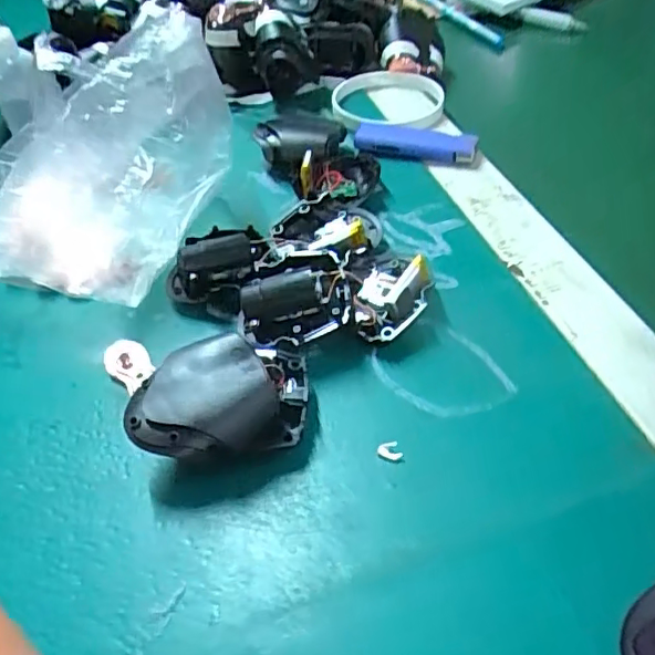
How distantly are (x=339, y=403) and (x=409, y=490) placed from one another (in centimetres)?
5.5

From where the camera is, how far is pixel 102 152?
330mm

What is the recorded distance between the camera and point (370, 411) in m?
0.291

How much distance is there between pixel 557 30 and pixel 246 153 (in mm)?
344

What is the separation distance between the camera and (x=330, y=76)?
0.512 meters

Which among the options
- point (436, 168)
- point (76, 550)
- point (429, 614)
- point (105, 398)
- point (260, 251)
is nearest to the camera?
point (429, 614)

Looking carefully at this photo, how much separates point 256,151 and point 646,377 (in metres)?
0.278

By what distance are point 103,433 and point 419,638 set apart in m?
0.166

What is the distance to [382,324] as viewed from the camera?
0.314 meters

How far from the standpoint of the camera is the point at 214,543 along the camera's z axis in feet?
0.835

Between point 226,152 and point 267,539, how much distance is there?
222 millimetres

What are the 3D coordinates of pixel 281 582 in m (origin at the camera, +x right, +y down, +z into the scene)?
(-0.017, 0.095, 0.240)

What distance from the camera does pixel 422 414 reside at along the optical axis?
0.936 ft

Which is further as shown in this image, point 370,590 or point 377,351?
point 377,351

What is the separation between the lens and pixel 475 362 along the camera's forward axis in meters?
0.300

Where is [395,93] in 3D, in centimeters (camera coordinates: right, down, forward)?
(5.4, -18.7, 51.6)

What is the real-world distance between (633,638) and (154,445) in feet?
0.587

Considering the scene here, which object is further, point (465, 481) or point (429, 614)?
point (465, 481)

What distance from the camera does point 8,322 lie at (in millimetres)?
357

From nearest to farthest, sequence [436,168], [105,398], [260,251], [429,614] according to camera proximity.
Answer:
[429,614] < [105,398] < [260,251] < [436,168]

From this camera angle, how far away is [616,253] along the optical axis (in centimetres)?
79.4

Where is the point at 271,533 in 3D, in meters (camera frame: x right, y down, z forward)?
(-0.022, 0.082, 0.255)
